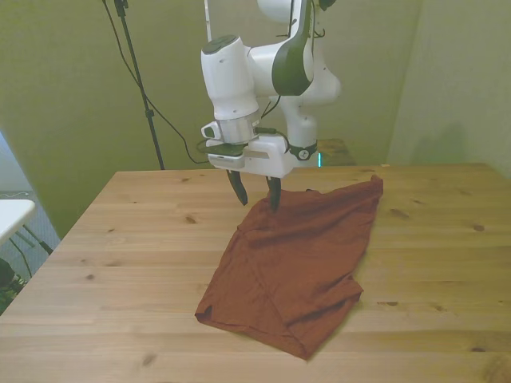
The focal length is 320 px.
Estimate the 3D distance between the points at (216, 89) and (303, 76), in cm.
15.8
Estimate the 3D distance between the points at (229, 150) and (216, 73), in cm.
17.0
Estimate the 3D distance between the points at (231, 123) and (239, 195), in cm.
20.3
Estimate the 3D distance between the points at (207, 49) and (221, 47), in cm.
2.6
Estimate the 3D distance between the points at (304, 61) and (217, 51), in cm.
15.5
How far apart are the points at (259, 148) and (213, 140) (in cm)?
10.9
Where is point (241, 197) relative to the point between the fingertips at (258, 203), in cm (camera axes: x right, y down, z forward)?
-3.9, -1.4, 1.1
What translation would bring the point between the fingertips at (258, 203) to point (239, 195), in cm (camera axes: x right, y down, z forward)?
-4.4, -2.0, 0.6
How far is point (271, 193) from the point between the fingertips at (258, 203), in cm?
7.4
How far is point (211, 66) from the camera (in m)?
0.530
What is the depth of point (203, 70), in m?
0.549
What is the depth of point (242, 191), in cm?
73.3
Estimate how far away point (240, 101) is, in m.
0.562
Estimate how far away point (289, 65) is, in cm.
55.3
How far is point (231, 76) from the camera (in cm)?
53.4
